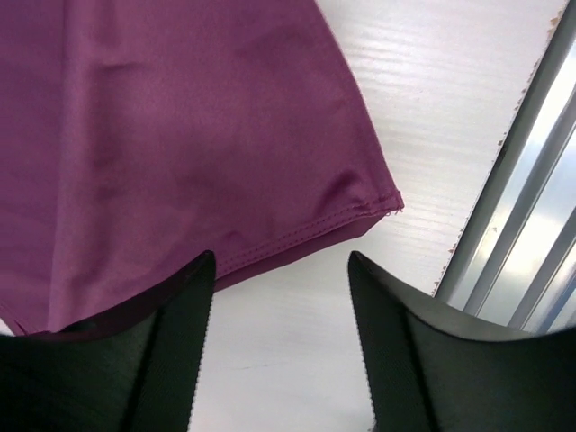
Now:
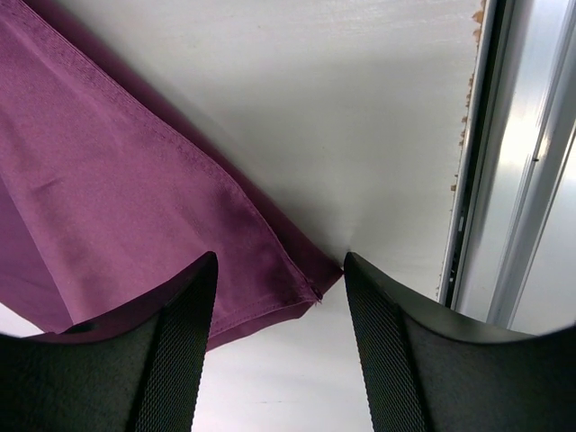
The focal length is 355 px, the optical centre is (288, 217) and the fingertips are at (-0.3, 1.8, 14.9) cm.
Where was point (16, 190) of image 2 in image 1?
[79, 59]
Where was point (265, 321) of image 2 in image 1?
[320, 243]
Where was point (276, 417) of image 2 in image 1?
[261, 386]
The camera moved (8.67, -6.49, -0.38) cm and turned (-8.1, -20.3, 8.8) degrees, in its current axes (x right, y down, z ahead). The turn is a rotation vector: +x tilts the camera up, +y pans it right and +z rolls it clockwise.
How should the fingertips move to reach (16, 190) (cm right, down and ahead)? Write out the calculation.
In image 1: (79, 59)
Lens distortion: small
Corrected for the turn = (79, 59) rotated by (8.1, 20.3, -8.8) degrees = (194, 45)
Disparity in x = 194 − 16 = 178 px
Pixels from centre = 194 − 288 = -94 px
Depth = (focal length × move right − pixels from centre × move ahead) ÷ disparity = (355 × 8.67 − (-94) × (-0.38)) ÷ 178 = (3077.85 − 35.72) ÷ 178 = 3042.13 ÷ 178 = 17.1 cm
Right of the camera ≈ -13.3 cm
Down from the camera ≈ -1.4 cm
Offset = (right, down, depth) − fingertips = (-13.3, -1.4, 17.1) − (-0.3, 1.8, 14.9) = (-13.0, -3.2, 2.2) cm
Between the fingers? no
